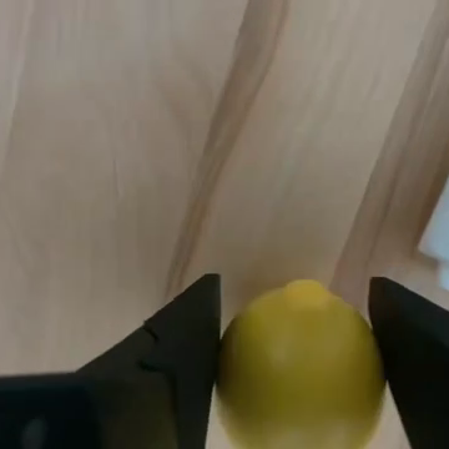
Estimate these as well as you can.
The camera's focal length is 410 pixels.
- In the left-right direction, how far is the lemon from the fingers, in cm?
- left: 0.3 centimeters
